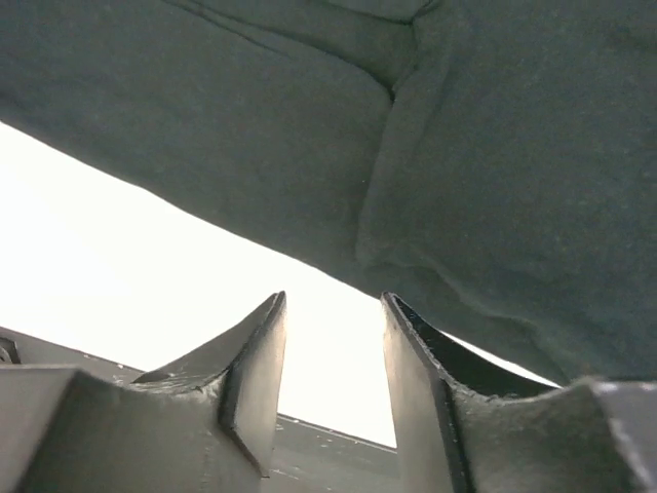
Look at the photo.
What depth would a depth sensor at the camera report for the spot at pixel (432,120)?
18.0 centimetres
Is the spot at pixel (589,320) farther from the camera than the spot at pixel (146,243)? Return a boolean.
false
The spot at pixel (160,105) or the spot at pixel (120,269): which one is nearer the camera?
the spot at pixel (160,105)
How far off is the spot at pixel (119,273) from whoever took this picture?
28.8 centimetres
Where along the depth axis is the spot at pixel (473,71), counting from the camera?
16.8 centimetres
